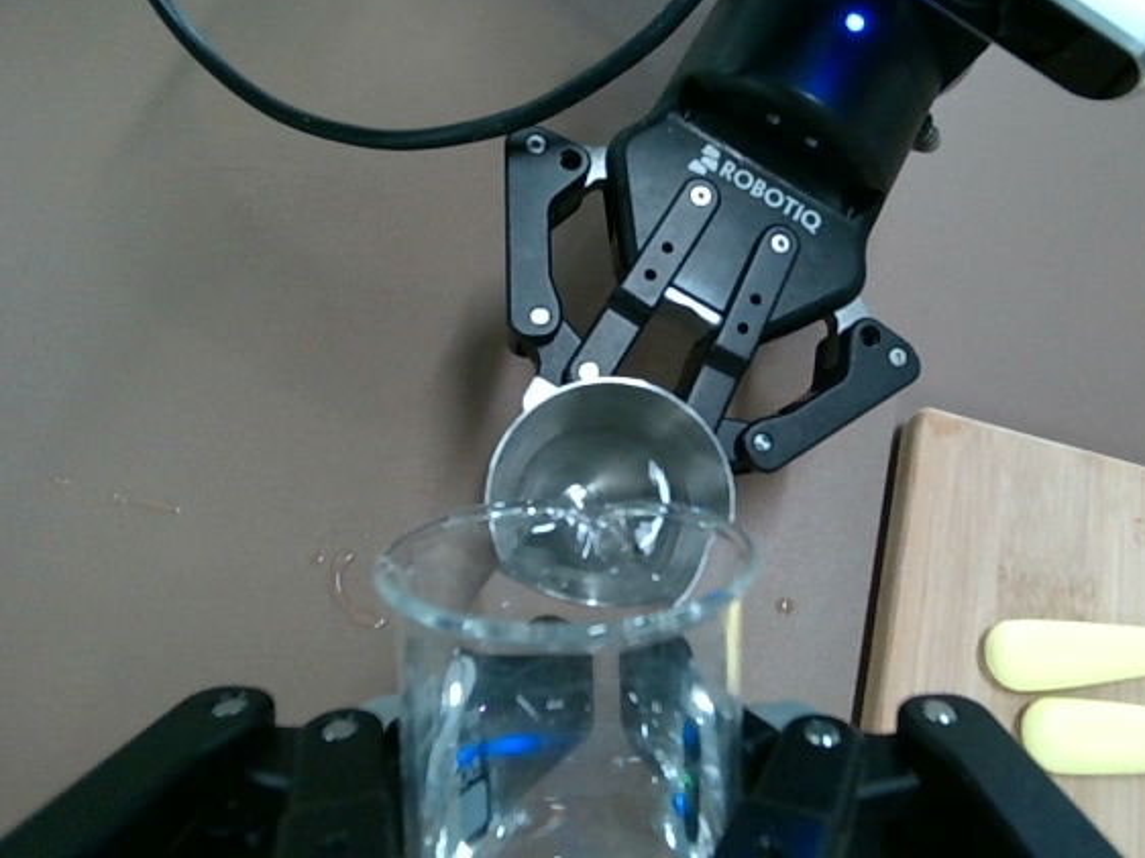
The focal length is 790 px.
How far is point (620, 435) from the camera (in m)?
0.187
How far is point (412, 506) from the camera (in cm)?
27.7
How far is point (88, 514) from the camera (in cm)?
26.4
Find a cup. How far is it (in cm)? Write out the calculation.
Position in the image: (573, 714)
Edge pixels: (402, 680), (738, 680)
Span in pixels = 738 - 402 = 336 px
Real span ≈ 4.8 cm
Distance = focal length × real span / span in pixels = 790 × 4.8 / 336 = 11.3 cm
